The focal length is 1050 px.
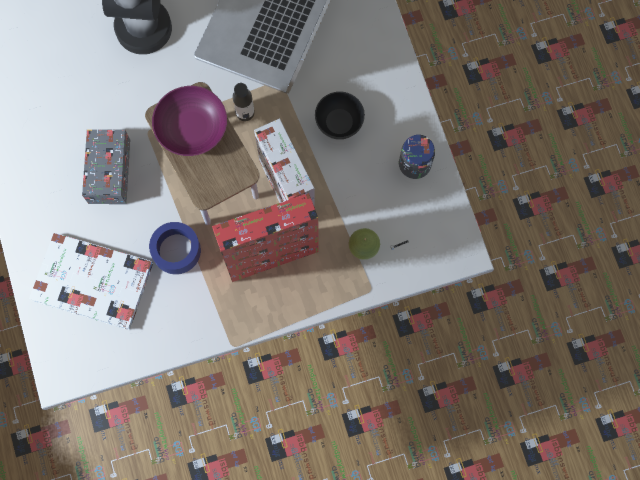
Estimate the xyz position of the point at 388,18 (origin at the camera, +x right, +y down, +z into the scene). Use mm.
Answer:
(163, -526, 2506)

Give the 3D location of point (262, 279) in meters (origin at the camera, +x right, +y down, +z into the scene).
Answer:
(-0.128, 0.088, 2.342)

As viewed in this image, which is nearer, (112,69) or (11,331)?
(112,69)

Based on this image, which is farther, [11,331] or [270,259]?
[11,331]

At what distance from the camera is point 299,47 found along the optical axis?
8.117ft

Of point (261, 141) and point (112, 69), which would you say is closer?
point (261, 141)

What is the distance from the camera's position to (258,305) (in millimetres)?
2327

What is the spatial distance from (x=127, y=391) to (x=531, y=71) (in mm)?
1645

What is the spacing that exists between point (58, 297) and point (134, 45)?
61.1 cm

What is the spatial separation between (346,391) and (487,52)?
1205 mm

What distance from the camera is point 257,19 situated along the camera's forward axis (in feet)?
8.17

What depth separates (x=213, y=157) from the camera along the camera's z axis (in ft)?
7.32

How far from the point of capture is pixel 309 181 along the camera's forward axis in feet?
7.17

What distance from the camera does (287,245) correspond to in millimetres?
2208

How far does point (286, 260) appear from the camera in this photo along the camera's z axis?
2.33m

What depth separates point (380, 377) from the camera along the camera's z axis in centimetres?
319.3

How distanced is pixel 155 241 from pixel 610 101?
1768 mm
